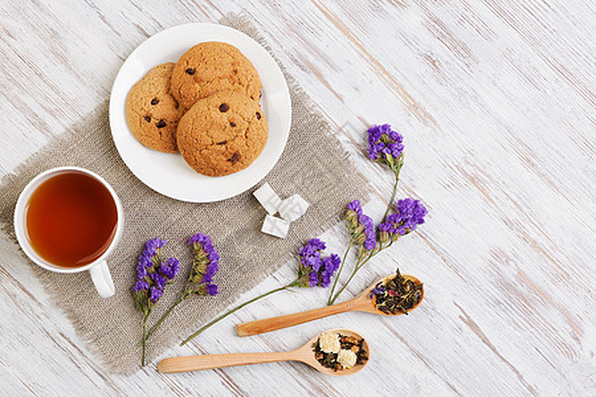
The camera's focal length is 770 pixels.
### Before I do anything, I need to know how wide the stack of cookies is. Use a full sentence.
Measured across, the stack of cookies comes to 11.8 centimeters.

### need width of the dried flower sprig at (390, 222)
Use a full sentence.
From the image, the width of the dried flower sprig at (390, 222) is estimated at 6.7 centimeters.

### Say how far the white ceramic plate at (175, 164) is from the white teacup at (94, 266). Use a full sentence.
The estimated distance from the white teacup at (94, 266) to the white ceramic plate at (175, 164) is 11.1 centimeters.

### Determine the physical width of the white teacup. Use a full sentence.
Edge to edge, the white teacup spans 8.7 centimeters.

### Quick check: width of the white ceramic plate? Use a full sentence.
Side to side, the width of the white ceramic plate is about 15.5 centimeters.

